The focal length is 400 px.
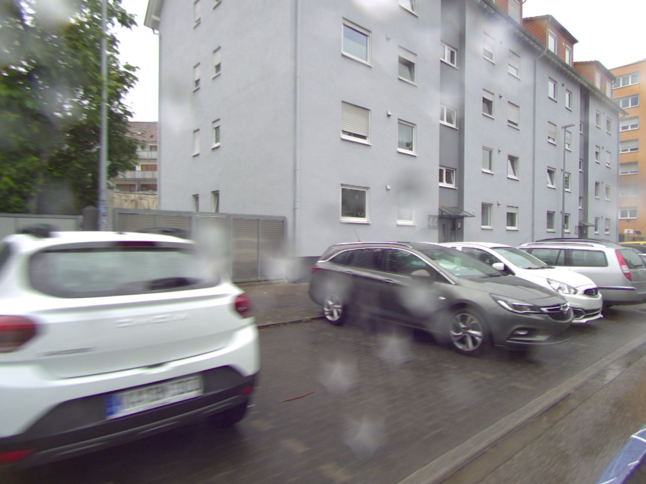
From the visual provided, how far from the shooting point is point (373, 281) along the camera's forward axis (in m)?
6.63

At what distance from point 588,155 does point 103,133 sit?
3333cm

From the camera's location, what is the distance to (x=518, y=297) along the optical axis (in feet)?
17.0

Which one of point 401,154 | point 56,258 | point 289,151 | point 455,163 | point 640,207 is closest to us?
point 56,258

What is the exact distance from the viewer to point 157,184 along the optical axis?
2085 centimetres

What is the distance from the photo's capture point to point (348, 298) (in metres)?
7.12

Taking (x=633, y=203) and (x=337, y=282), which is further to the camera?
(x=633, y=203)

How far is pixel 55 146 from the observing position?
32.0 ft

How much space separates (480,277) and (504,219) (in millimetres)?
17358

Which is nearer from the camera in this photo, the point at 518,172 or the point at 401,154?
the point at 401,154

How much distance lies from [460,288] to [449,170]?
15017 millimetres

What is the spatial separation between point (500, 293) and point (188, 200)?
15495 millimetres

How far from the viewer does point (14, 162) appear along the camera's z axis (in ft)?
27.0

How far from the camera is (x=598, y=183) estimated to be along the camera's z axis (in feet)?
103

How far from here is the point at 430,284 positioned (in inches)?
228

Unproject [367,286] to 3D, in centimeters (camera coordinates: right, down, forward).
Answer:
(73, 71, 667)

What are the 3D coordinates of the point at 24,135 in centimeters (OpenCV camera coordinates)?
(-610, -209, 816)

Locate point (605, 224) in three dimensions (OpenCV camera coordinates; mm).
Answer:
(22868, -1382, 32424)

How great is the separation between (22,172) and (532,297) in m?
9.65

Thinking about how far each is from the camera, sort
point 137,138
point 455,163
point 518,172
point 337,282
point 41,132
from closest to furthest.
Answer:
point 337,282 → point 41,132 → point 137,138 → point 455,163 → point 518,172

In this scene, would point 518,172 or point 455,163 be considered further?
point 518,172

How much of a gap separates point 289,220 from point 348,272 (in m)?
5.43

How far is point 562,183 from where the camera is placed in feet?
86.3
